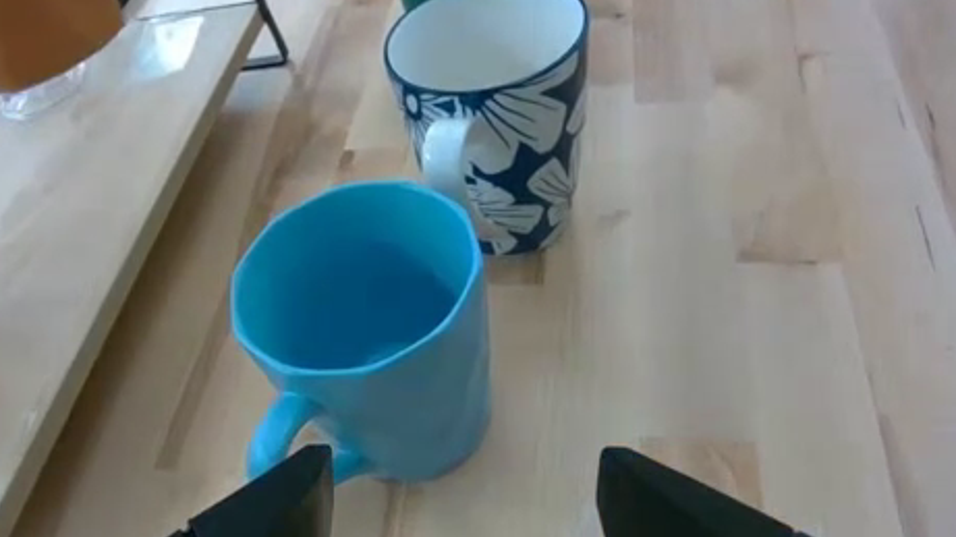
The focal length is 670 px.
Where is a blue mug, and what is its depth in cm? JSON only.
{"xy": [486, 48], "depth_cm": 30.8}
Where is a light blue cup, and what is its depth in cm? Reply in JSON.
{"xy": [355, 291], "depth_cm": 28.6}
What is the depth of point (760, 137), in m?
0.351
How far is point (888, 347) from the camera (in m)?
0.271
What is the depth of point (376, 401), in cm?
21.8
